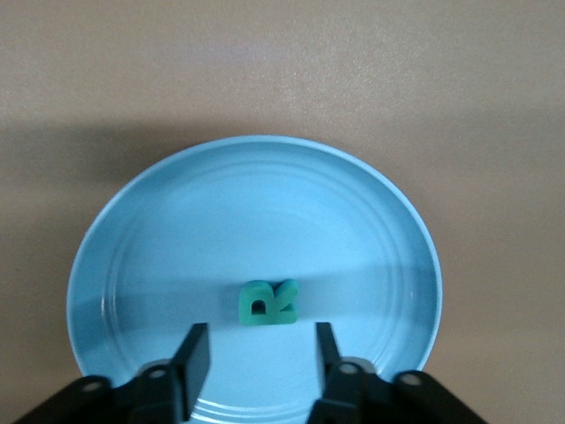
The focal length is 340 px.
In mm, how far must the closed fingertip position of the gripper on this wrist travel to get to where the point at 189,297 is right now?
52

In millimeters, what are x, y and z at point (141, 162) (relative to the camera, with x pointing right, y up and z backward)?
(-74, 27, -176)

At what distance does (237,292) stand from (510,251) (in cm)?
17.1

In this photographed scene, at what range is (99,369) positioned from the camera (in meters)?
0.18

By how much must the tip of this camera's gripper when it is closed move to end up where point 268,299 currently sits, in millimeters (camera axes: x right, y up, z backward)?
(2, 12, -24)

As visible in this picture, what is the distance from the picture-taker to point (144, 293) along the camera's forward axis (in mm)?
186

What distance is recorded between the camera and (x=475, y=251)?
0.21 metres

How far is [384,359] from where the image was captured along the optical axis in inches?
8.21

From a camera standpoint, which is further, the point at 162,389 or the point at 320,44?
the point at 320,44

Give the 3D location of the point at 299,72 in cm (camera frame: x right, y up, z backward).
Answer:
(0.8, 7.1, -17.2)

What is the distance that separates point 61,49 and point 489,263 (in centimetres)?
26.3

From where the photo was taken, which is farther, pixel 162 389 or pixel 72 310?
pixel 72 310

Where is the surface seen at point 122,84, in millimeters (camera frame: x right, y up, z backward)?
(-79, 63, -166)

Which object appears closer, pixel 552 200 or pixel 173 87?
pixel 173 87

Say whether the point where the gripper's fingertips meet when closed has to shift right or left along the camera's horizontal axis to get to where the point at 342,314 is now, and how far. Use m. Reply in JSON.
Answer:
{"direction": "right", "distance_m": 0.045}

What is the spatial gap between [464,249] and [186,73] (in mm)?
187

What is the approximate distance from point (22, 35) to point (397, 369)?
26.2 centimetres

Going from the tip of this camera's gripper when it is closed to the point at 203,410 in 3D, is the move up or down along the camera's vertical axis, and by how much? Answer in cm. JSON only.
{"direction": "down", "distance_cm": 6.2}

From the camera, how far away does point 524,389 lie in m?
0.24

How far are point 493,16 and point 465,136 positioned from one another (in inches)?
2.38

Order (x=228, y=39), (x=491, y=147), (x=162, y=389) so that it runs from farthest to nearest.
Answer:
(x=491, y=147) → (x=228, y=39) → (x=162, y=389)

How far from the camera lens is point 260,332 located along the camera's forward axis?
0.662ft

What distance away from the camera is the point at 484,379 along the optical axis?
0.781 ft

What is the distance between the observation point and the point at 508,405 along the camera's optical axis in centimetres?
24.7

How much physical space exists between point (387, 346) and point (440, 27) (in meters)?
0.18

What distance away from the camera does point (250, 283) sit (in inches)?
7.53

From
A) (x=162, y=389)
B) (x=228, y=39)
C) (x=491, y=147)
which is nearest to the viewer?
(x=162, y=389)
